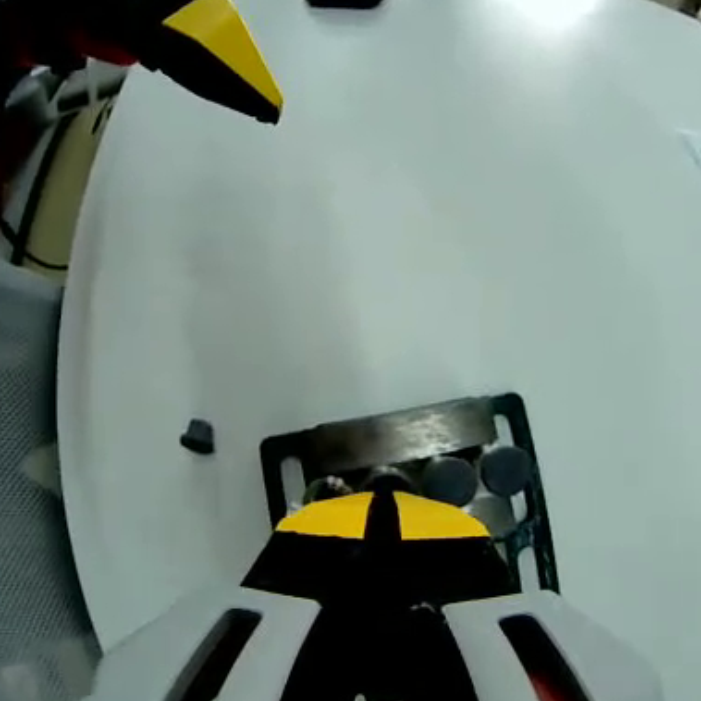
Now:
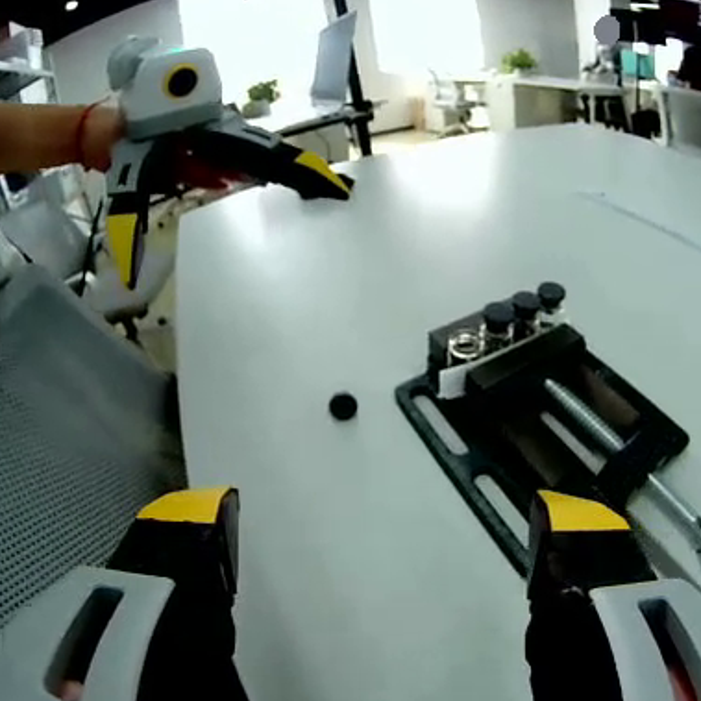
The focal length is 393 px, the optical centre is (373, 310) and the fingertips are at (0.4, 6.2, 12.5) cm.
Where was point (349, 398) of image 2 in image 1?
[208, 433]
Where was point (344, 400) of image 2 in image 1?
[202, 433]
